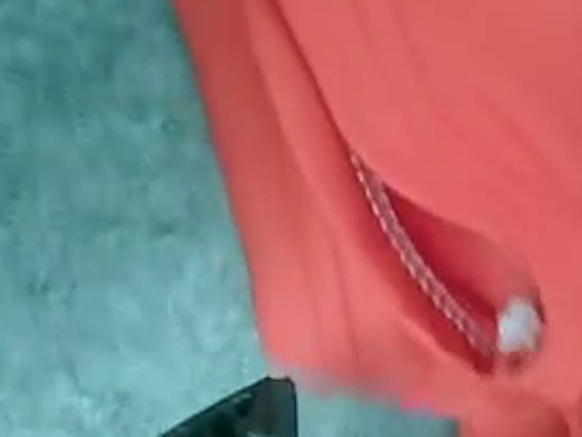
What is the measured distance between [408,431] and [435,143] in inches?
2.67

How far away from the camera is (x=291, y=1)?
14.3 cm

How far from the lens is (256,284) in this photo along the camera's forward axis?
0.574ft

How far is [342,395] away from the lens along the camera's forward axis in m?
0.186

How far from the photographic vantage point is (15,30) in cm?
16.1

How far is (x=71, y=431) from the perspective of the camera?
187 millimetres

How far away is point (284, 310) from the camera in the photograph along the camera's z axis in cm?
17.5

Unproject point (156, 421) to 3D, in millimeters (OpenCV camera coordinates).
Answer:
(-26, 39, 187)

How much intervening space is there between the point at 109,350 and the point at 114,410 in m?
0.013

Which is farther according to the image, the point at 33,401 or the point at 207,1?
the point at 33,401

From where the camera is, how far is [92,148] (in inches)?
6.63

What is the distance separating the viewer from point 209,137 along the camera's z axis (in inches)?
6.61

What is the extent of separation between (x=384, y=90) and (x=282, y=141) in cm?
2.0

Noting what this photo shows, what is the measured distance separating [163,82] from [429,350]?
0.210 ft

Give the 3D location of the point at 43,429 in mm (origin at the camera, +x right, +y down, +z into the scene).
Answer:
(-47, 41, 187)

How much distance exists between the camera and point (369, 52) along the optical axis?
0.144m

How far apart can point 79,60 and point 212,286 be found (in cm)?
4.6

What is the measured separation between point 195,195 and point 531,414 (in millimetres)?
73

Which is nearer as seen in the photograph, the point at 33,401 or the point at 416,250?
the point at 416,250

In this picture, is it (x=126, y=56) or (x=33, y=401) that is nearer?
(x=126, y=56)

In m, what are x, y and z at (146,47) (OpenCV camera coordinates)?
(-0.024, -0.028, 0.163)
